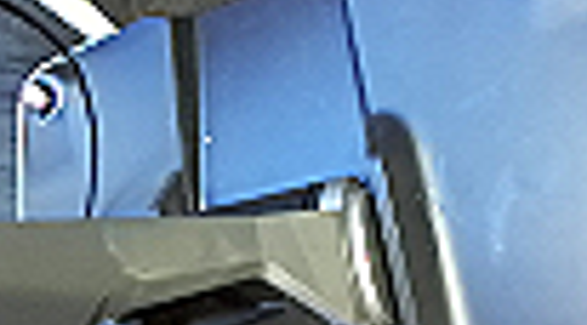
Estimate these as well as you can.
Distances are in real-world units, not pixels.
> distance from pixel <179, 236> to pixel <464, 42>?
Somewhere around 0.31 metres.
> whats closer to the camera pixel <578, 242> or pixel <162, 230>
That's pixel <162, 230>.
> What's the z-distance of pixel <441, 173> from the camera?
It's roughly 0.40 metres from the lens.
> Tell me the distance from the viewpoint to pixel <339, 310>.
About 0.30 metres from the camera.
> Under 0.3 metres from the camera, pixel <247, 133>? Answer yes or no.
no
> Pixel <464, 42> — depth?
It's 0.41 metres away.
